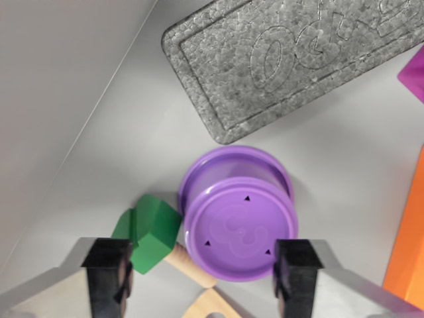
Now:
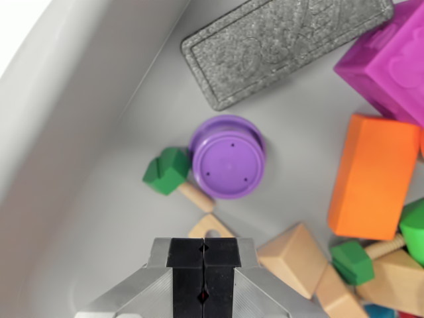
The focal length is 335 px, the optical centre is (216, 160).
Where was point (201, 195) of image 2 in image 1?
[197, 265]
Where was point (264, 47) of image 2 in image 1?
[300, 42]
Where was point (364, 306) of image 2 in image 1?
out of view
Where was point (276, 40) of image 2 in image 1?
[320, 31]
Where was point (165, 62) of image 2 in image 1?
[143, 68]
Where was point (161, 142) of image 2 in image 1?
[139, 186]
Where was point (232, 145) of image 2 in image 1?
[247, 199]
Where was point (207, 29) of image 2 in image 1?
[206, 12]
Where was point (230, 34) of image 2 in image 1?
[244, 21]
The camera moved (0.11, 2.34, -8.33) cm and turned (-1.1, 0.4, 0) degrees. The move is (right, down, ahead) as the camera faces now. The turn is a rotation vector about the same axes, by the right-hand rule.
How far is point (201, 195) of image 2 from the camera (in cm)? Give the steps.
Match in image 1: (197, 265)
Lens distortion: small
With the camera's turn undone = (197, 265) rotated by (1.1, -0.4, 0) degrees = (195, 258)
Parallax in y = 258 - 195 = 63 px
Pixels from centre = 258 - 160 = 98 px
Depth = (focal length * move down - pixels from centre * move ahead) / parallax = (335 * 2.34 - 98 * (-8.33)) / 63 = (783.9 - (-816.34)) / 63 = 1600.24 / 63 = 25.4 cm
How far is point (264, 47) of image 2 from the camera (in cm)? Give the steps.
Match in image 1: (300, 42)
Lens distortion: small
With the camera's turn undone = (300, 42) rotated by (1.1, -0.4, 0) degrees = (298, 35)
Parallax in x = 298 - 264 = 34 px
Pixels from centre = 298 - 216 = 82 px
Depth = (focal length * move right - pixels from centre * move ahead) / parallax = (335 * 0.11 - 82 * (-8.33)) / 34 = (36.85 - (-683.06)) / 34 = 719.91 / 34 = 21.2 cm
